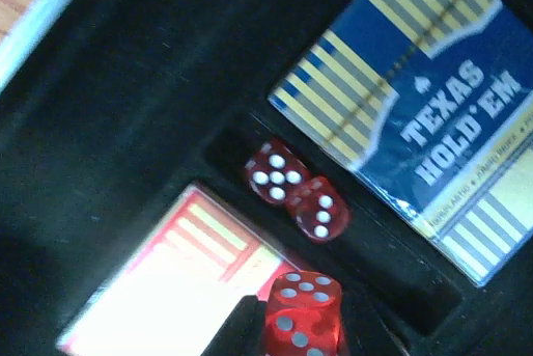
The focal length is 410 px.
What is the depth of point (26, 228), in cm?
13.3
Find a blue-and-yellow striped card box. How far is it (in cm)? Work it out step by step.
Location: (426, 89)
Edges: (375, 192), (524, 27)
Apparent size = √((524 - 375)² + (192 - 27)²) = 222 px
True size ≈ 6.4 cm
Depth = focal length · true size / apparent size = 410 · 6.4 / 222 = 11.8 cm
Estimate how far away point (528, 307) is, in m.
0.15
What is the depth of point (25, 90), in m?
0.11
